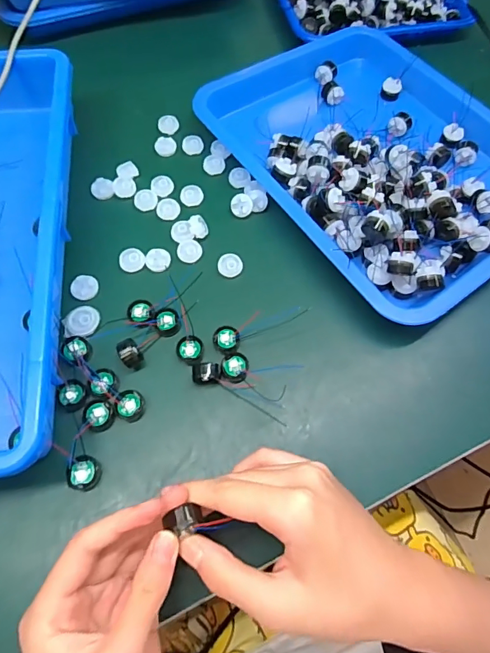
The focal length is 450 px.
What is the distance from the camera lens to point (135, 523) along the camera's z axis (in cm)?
24.7

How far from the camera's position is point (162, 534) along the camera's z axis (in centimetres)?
24.7

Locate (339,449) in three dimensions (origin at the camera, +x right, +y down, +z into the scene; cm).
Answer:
(6.9, 8.7, 33.2)

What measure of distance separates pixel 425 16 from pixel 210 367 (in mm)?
527

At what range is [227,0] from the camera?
0.580 m

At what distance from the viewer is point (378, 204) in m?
0.382

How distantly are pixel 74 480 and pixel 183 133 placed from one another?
34.1 cm

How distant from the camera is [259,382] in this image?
0.350 metres

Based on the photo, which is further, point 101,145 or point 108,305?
point 101,145

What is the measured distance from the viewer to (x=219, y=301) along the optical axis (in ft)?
1.245

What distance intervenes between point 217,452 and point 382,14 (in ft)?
1.768

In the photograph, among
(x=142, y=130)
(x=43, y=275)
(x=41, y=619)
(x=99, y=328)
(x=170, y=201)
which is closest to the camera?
(x=41, y=619)

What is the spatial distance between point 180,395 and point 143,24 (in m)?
0.513

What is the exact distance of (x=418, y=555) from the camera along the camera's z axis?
26.8cm

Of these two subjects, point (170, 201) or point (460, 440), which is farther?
point (170, 201)

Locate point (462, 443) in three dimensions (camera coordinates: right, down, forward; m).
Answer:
(0.162, 0.085, 0.333)

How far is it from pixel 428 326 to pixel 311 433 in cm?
13.8

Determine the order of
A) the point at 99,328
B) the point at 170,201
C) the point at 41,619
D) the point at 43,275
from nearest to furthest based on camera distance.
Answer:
the point at 41,619
the point at 43,275
the point at 99,328
the point at 170,201

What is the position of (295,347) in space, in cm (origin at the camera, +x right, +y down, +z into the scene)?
(4.1, 1.5, 35.7)

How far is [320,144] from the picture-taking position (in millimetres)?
421

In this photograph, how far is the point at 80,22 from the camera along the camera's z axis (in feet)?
1.776

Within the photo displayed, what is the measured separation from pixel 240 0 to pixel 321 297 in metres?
0.481

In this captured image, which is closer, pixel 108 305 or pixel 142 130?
pixel 108 305
